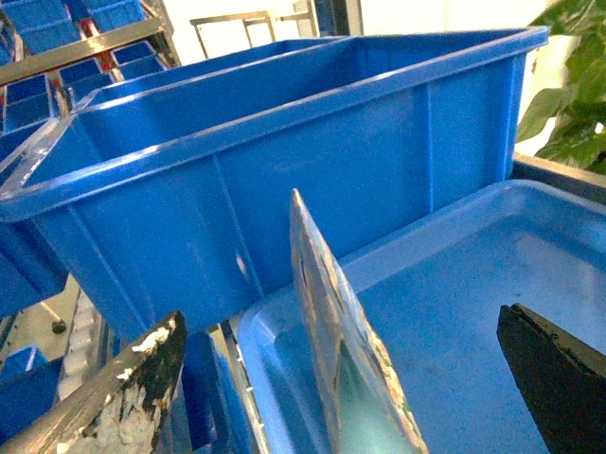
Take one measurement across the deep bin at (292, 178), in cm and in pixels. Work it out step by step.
True size ≈ 42.9 cm
Edges: (52, 244), (516, 117)
Size in the image = √((516 − 52)² + (244 − 117)²) = 481 px
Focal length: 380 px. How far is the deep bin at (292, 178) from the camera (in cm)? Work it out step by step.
Depth = focal length × true size / size in the image = 380 × 42.9 / 481 = 33.9 cm
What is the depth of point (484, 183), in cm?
41.5
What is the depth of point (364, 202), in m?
0.36
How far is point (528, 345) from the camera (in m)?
0.09
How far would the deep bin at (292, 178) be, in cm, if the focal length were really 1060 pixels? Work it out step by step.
Depth = focal length × true size / size in the image = 1060 × 42.9 / 481 = 94.5 cm
